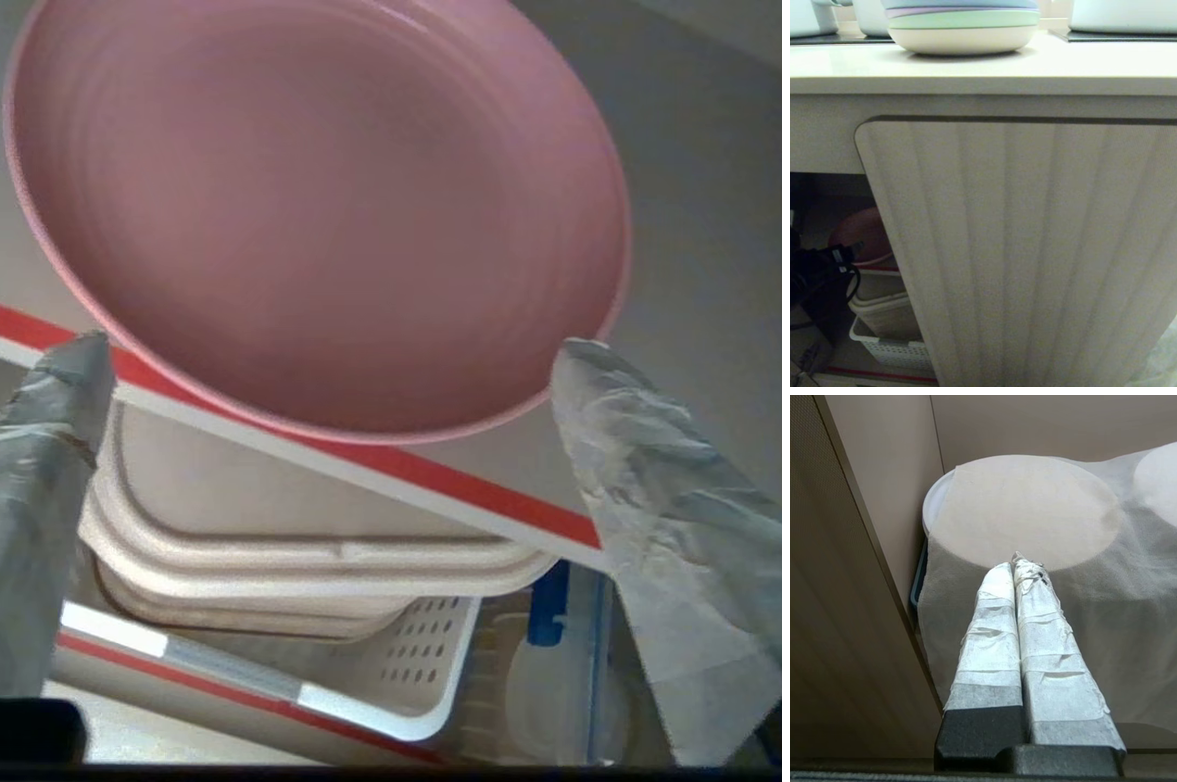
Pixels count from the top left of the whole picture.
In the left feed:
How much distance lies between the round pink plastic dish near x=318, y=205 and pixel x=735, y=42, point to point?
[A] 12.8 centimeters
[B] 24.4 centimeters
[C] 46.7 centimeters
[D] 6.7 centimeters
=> [B] 24.4 centimeters
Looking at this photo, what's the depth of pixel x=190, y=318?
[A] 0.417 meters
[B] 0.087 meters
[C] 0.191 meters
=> [C] 0.191 meters
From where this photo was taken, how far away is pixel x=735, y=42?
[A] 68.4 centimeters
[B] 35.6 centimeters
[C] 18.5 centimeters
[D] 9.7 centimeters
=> [B] 35.6 centimeters
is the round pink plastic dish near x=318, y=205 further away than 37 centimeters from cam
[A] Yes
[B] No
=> [B] No
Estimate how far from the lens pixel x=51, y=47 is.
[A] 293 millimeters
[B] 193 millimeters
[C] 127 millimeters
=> [B] 193 millimeters
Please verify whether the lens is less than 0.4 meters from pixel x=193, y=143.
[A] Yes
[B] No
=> [A] Yes
